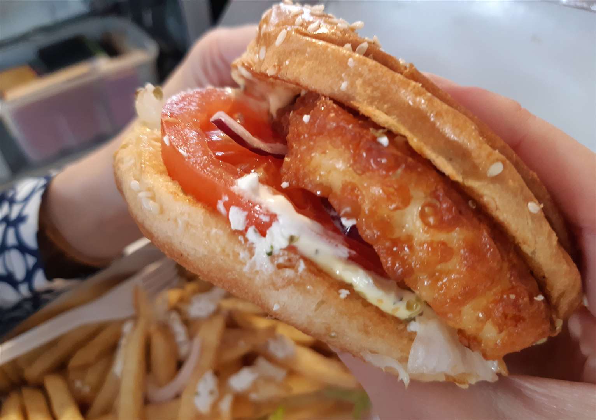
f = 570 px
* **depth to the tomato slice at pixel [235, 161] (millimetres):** 149
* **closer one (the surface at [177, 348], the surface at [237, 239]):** surface at [237, 239]
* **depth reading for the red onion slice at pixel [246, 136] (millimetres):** 151
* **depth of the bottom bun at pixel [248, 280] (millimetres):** 138
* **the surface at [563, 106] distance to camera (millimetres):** 211
